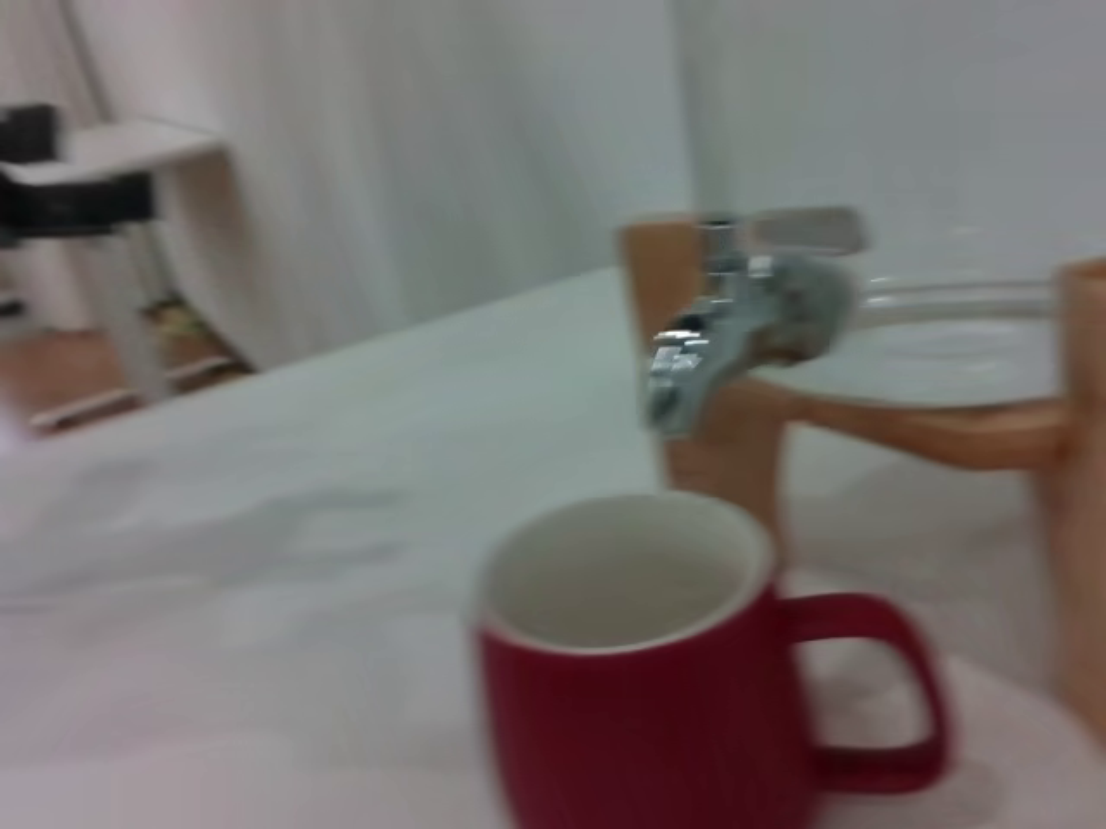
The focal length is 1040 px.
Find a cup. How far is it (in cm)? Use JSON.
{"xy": [674, 700], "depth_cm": 24.5}
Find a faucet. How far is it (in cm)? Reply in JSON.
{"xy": [737, 322], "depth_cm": 28.4}
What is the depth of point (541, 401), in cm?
61.5
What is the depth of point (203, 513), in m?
0.544
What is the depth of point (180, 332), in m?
3.064
